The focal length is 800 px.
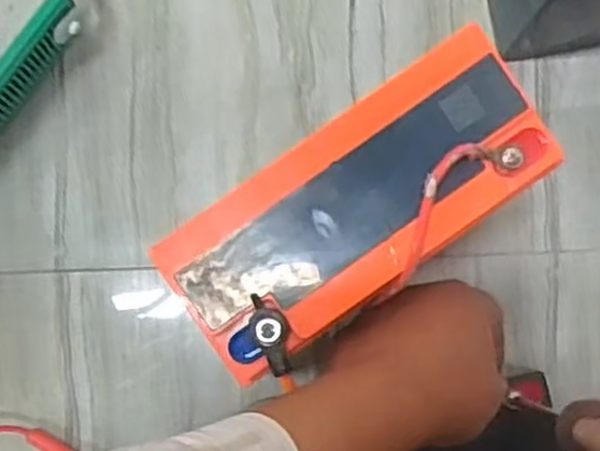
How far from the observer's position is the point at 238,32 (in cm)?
56.2

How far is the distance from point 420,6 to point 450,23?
23 millimetres

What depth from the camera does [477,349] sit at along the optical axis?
1.164ft

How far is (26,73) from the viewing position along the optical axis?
555mm

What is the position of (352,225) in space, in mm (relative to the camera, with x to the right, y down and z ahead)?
(24, 1, 369)

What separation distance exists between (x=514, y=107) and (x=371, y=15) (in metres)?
0.22

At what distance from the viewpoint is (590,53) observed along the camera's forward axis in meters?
0.56

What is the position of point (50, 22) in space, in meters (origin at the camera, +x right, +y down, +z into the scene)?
(-0.146, -0.117, 0.491)

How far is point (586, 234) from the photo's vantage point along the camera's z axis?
0.55m

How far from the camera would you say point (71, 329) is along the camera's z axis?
541 mm

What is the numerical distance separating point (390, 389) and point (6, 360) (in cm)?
33.2

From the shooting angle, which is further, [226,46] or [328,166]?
[226,46]

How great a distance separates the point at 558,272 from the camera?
1.789ft

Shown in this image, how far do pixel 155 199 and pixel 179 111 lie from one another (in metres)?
0.06

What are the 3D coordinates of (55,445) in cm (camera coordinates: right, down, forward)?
(-16.5, 14.8, 52.8)

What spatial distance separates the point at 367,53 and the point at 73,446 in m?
0.33

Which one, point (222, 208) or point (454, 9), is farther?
point (454, 9)

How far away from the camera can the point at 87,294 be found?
0.54 meters

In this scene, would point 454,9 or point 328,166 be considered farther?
point 454,9

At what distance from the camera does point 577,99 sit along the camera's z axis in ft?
1.84

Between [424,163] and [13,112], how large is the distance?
0.31 meters
